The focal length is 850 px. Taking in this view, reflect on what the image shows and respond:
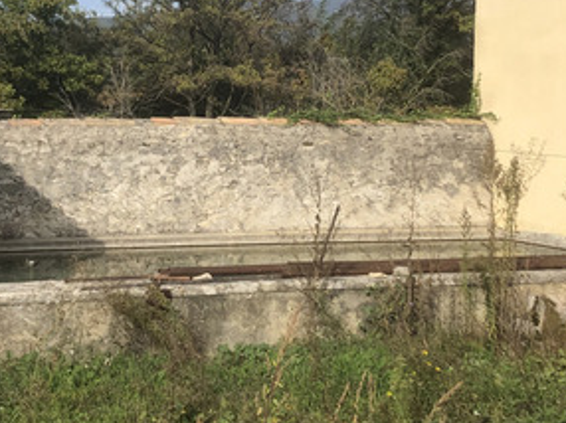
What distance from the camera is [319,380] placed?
6443 mm

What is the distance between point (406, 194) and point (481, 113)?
7.29 ft

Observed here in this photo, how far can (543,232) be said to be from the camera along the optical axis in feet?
45.4

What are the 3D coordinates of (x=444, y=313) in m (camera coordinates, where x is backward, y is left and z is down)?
(-7.86, -1.44, 0.90)

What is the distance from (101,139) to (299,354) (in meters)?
6.95

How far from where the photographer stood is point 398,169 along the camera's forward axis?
46.2 ft

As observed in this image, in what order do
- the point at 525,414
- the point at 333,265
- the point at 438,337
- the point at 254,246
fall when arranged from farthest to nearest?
the point at 254,246
the point at 333,265
the point at 438,337
the point at 525,414

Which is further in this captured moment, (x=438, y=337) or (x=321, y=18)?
(x=321, y=18)

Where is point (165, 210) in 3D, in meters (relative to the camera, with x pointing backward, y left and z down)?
(-12.98, 1.79, -0.02)

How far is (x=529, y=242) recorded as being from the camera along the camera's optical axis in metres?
13.0

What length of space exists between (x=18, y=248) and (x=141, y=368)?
601 centimetres

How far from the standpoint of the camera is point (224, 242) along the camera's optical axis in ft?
42.4

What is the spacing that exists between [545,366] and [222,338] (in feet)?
8.52

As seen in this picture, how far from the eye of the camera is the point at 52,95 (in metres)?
23.8

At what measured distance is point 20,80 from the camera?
75.5 feet

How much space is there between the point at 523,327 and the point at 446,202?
6.97 meters

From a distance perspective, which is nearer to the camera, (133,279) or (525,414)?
(525,414)

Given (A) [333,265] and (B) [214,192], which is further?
(B) [214,192]

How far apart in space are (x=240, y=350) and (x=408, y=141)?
7.71m

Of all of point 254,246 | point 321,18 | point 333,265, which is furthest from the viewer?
point 321,18

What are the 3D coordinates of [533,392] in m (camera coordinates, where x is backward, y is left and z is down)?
(-6.05, -1.70, 1.22)

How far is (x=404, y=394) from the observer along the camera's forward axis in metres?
5.82

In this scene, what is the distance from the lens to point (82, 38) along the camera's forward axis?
25127 millimetres
